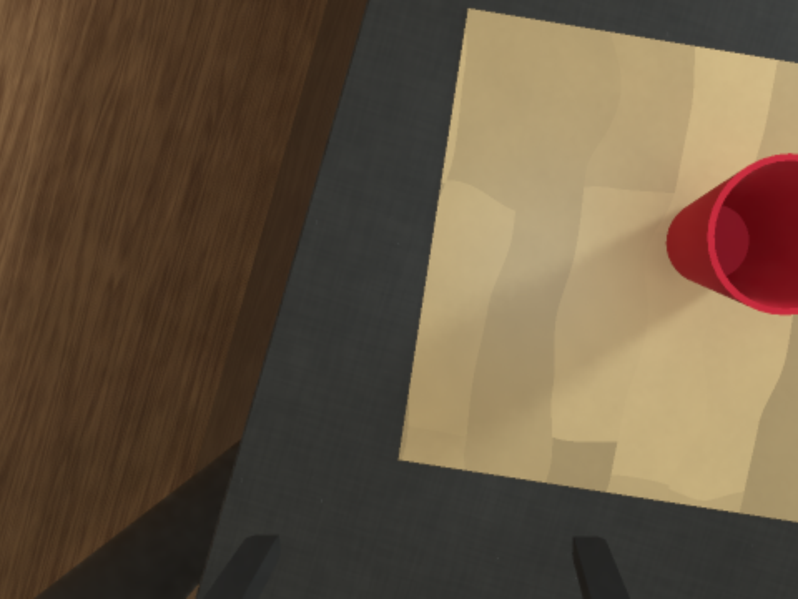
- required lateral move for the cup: right
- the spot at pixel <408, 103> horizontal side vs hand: left
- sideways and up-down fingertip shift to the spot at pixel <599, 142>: right: 80mm, then up: 95mm
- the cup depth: 286mm
